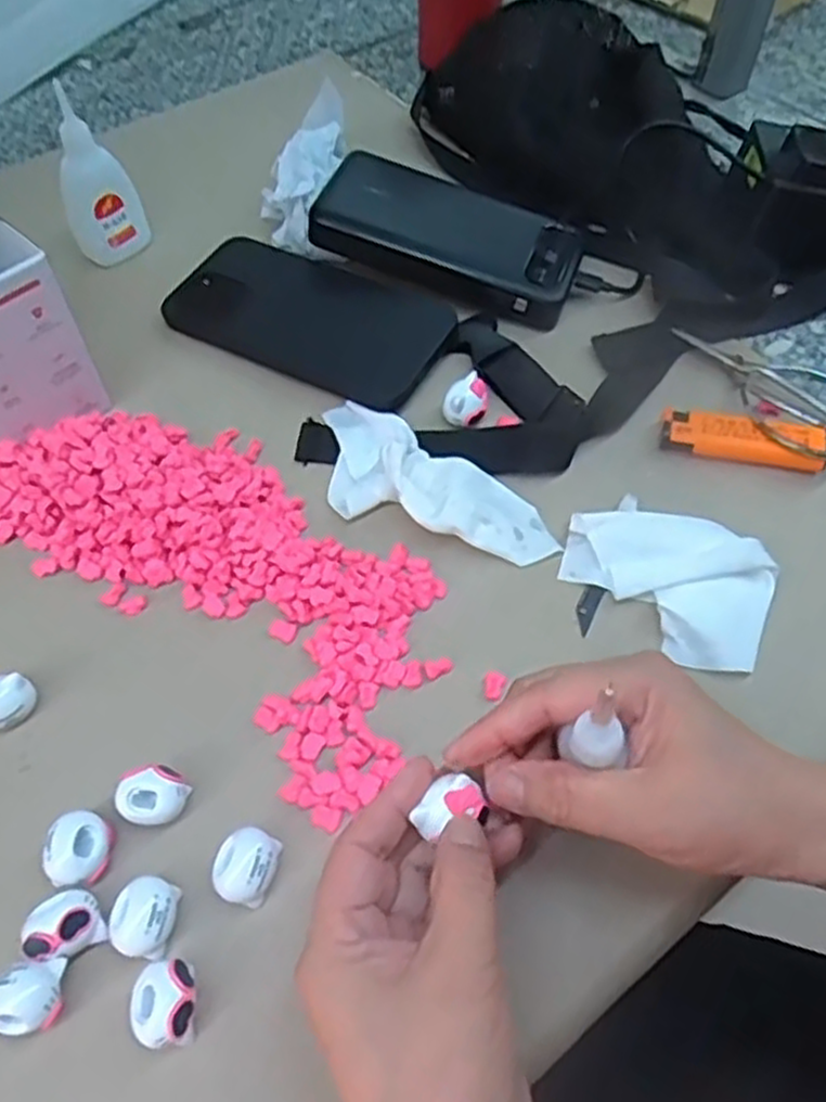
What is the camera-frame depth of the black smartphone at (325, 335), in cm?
46.1
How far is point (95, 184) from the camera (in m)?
0.463
